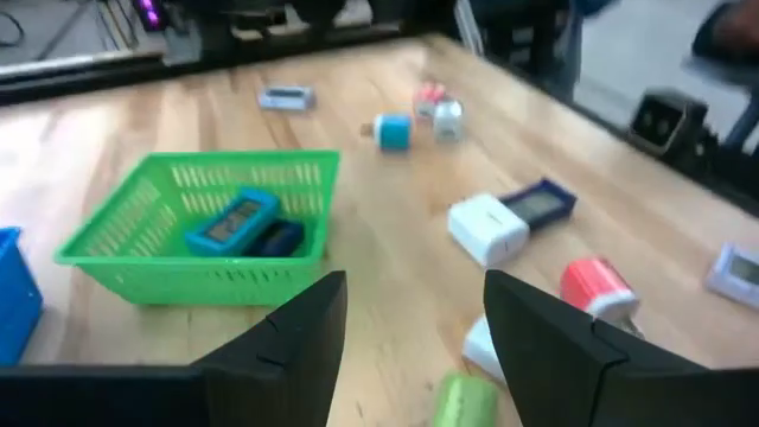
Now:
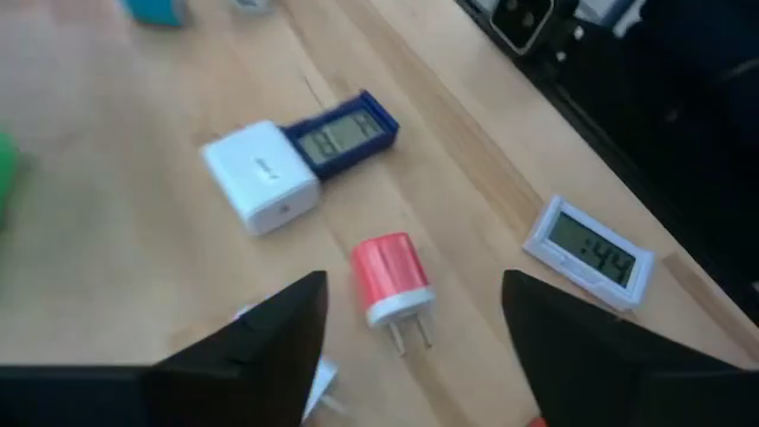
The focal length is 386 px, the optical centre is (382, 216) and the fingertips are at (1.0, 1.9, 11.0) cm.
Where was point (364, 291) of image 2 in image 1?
[580, 296]
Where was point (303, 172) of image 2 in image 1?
[518, 220]
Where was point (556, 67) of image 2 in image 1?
[697, 158]
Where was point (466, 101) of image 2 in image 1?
[623, 186]
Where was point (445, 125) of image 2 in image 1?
[609, 201]
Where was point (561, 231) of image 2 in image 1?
[740, 269]
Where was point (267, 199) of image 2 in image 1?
[499, 236]
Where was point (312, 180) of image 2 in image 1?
[525, 226]
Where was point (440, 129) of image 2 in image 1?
[606, 204]
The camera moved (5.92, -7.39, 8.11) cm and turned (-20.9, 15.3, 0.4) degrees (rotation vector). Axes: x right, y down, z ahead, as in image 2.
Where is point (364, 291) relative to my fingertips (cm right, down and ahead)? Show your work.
Match in image 1: (580, 296)
Lens distortion: small
Corrected for the turn = (580, 296) rotated by (20.9, -15.3, -0.4) degrees = (461, 151)
Shift in y = 151 - 291 = -140 px
Pixels from centre = 151 - 216 = -65 px
Depth = (focal length × move down - pixels from centre × move ahead) / shift = (386 × (-7.39) - (-65) × 8.11) / (-140) = (-2852.54 - (-527.15)) / (-140) = -2325.39 / (-140) = 16.6 cm
Right of the camera = (x - centre x) × depth / focal length = (364 - 382) × 16.6 / 386 = -0.8 cm
Down from the camera = (y - centre y) × depth / focal length = (291 - 216) × 16.6 / 386 = 3.2 cm
From the fingertips = (right, down, depth) - fingertips = (-0.8, 3.2, 16.6) - (1.0, 1.9, 11.0) = (-1.8, 1.3, 5.6) cm
Is that point where the fingertips would close? no
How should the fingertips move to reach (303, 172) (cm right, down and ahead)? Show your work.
Match in image 1: (518, 220)
Lens distortion: small
Corrected for the turn = (518, 220) rotated by (20.9, -15.3, -0.4) degrees = (413, 76)
Shift in x = 413 - 303 = 110 px
Pixels from centre = 413 - 382 = 31 px
Depth = (focal length × move right - pixels from centre × move ahead) / shift = (386 × 5.92 - 31 × 8.11) / 110 = (2285.12 - 251.41) / 110 = 2033.71 / 110 = 18.5 cm
Right of the camera = (x - centre x) × depth / focal length = (303 - 382) × 18.5 / 386 = -3.8 cm
Down from the camera = (y - centre y) × depth / focal length = (172 - 216) × 18.5 / 386 = -2.1 cm
From the fingertips = (right, down, depth) - fingertips = (-3.8, -2.1, 18.5) - (1.0, 1.9, 11.0) = (-4.8, -4.0, 7.5) cm
Is that point where the fingertips would close? no
